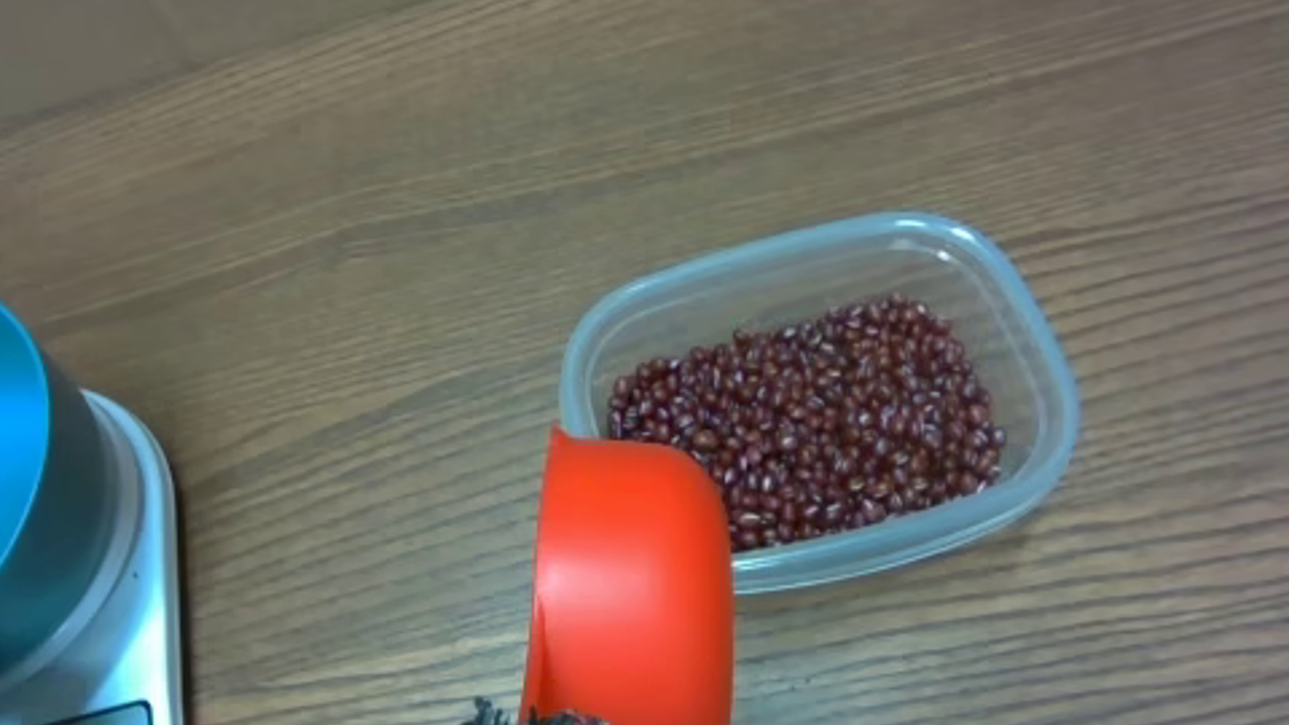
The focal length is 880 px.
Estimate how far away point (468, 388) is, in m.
0.393
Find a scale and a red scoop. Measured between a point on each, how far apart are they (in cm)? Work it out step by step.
Scale: pixel (162, 592), depth ≈ 35.4 cm
Red scoop: pixel (632, 618), depth ≈ 11.7 cm
Gap across the image ≈ 17.3 cm
Depth gap = 35.4 - 11.7 = 23.7 cm
Distance = √(gap across the image² + depth gap²) = √(17.3² + 23.7²) = 29.3 cm
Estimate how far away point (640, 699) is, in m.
0.116
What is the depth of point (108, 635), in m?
0.348
